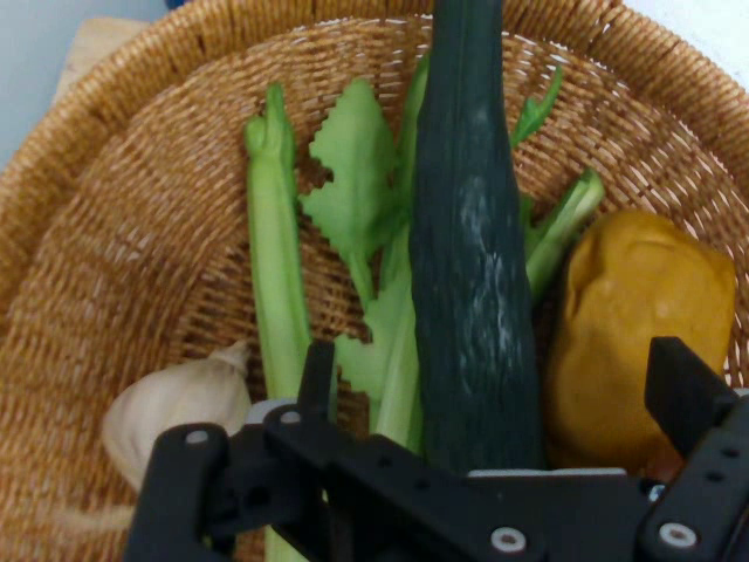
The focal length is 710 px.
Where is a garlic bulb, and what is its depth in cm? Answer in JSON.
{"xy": [201, 391], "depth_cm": 22.4}
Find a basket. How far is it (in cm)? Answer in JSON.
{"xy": [125, 278], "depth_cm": 26.2}
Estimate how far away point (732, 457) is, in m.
0.113
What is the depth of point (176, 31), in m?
0.228
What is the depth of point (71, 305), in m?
0.245
